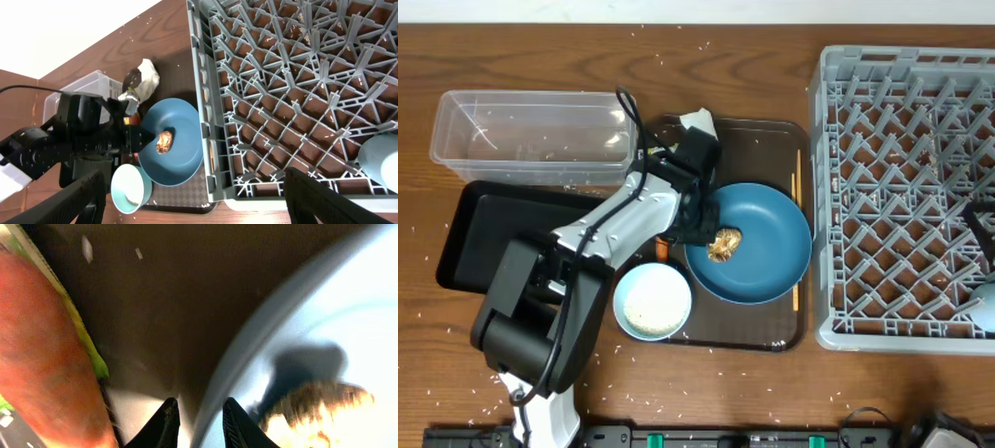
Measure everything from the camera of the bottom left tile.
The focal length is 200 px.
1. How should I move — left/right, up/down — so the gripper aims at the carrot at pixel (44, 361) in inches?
left: 2, up: 1
